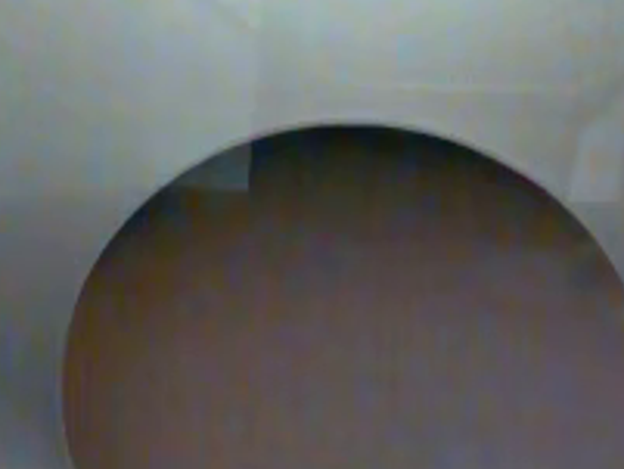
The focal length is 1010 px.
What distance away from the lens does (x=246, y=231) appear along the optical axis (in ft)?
0.263

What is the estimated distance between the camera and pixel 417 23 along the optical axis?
0.073m

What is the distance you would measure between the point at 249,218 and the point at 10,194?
1.9 centimetres

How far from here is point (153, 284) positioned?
8.2 centimetres

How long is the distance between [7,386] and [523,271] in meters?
0.044

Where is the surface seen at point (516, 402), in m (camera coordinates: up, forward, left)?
(-0.014, 0.083, -0.017)

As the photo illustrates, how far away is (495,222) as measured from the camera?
0.079m

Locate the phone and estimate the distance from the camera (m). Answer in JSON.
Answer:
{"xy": [380, 296], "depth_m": 0.081}

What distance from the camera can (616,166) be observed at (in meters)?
0.077

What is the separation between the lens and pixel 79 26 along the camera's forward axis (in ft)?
0.247

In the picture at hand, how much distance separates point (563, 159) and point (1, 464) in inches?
2.11

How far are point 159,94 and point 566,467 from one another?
46mm

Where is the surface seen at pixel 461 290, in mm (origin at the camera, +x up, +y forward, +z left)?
(-5, 81, -12)

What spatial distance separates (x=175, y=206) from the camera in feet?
0.262

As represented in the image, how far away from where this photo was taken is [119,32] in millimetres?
75
